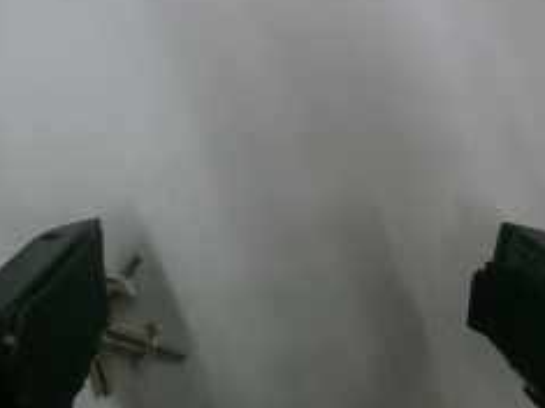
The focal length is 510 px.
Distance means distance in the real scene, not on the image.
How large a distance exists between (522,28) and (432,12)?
25mm

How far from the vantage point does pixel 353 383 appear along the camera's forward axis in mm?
116

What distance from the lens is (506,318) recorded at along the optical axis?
88 millimetres

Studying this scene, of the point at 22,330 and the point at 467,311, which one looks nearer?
the point at 22,330

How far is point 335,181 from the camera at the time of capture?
0.398 ft

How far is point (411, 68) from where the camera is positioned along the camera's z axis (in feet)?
0.421

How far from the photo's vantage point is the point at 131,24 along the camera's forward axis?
0.117 metres

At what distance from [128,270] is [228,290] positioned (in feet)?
0.075

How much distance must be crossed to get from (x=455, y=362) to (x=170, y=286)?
0.070 m

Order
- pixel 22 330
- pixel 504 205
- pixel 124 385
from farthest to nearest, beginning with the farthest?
pixel 504 205, pixel 124 385, pixel 22 330

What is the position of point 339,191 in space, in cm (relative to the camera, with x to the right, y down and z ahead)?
(1.6, -0.3, 12.1)

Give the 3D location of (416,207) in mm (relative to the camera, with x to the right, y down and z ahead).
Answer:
(35, 1, 124)

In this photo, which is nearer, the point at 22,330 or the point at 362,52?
the point at 22,330

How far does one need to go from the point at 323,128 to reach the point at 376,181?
0.018 meters

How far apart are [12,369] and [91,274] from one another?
2.5 cm

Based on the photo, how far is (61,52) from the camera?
113mm

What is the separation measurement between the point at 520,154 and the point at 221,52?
7.9 cm

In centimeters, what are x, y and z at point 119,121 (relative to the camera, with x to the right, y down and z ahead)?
(-3.5, -1.9, 11.4)

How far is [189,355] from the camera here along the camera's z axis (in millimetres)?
110

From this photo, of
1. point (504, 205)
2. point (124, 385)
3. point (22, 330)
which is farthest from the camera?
point (504, 205)

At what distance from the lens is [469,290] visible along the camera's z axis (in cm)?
12.4

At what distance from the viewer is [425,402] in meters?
0.118

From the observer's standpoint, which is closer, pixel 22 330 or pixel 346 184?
pixel 22 330
